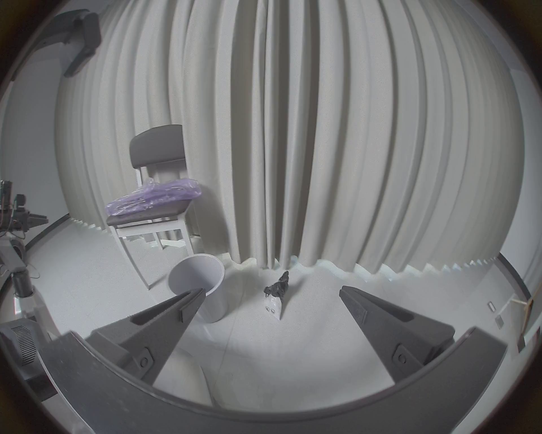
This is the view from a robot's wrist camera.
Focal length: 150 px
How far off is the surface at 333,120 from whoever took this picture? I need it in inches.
It's about 18.5 inches away.
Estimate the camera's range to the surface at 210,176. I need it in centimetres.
67.4 centimetres, roughly.
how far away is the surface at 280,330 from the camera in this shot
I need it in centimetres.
It's about 51.9 centimetres away.
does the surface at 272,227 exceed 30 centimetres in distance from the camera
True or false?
true
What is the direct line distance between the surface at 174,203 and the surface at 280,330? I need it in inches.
The distance is about 27.3 inches.
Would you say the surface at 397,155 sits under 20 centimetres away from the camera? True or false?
false
